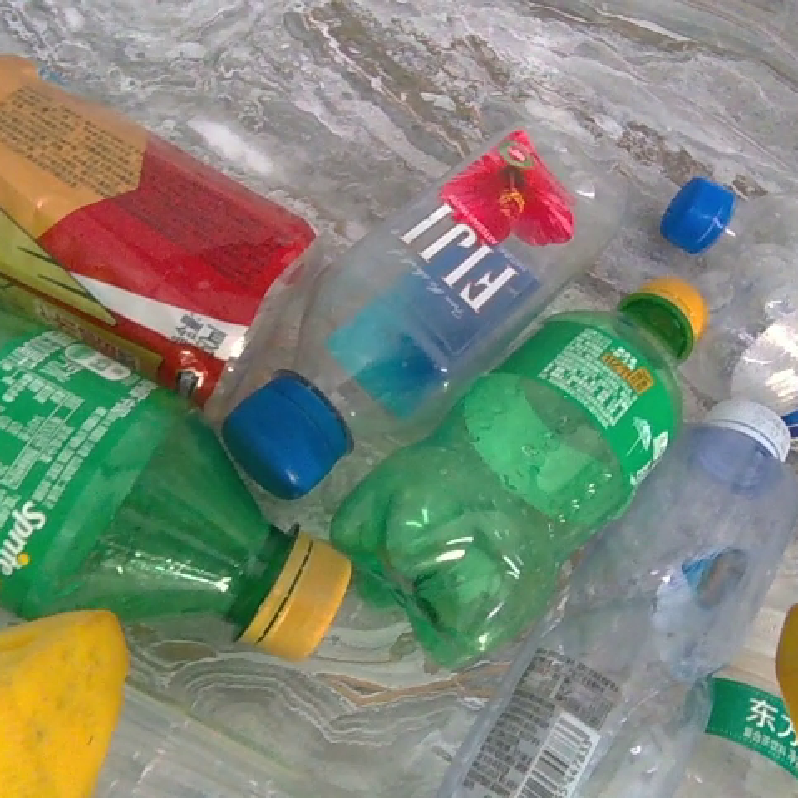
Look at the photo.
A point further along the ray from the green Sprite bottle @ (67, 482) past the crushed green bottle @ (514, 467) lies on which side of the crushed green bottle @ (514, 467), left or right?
right
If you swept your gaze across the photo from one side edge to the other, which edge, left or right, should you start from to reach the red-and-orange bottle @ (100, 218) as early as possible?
left
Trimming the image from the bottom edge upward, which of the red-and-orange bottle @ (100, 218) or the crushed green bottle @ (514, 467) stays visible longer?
the red-and-orange bottle
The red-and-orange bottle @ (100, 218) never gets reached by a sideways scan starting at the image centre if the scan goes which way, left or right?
right
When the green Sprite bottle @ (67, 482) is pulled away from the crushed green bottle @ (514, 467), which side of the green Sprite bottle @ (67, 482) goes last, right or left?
right
